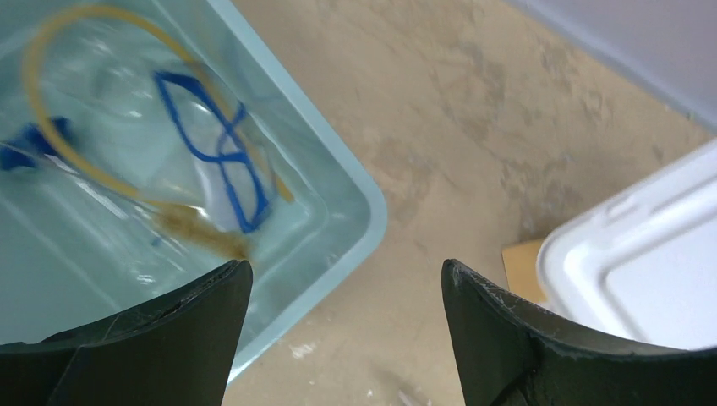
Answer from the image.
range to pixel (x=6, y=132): 0.289 m
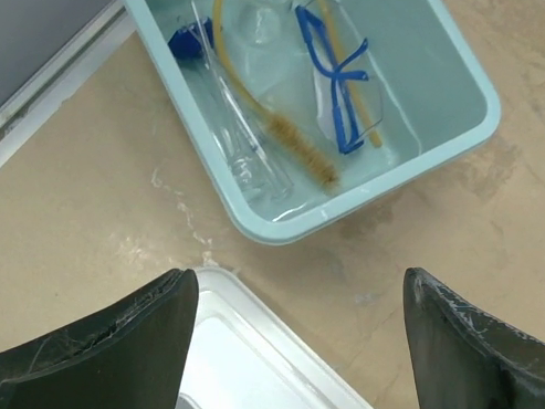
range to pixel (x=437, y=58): 0.365 m
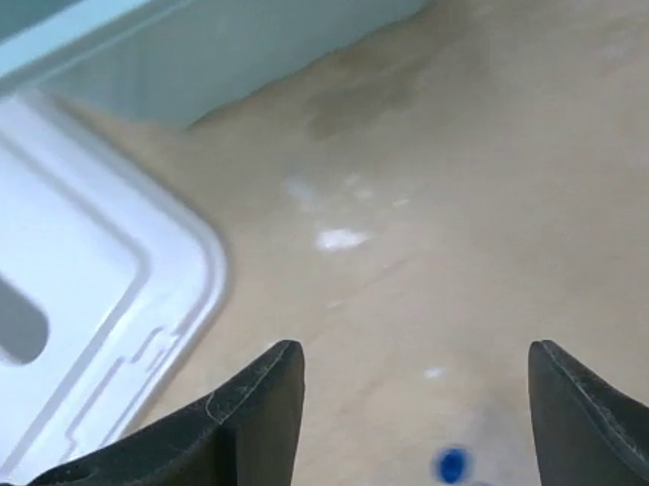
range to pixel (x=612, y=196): 0.313 m
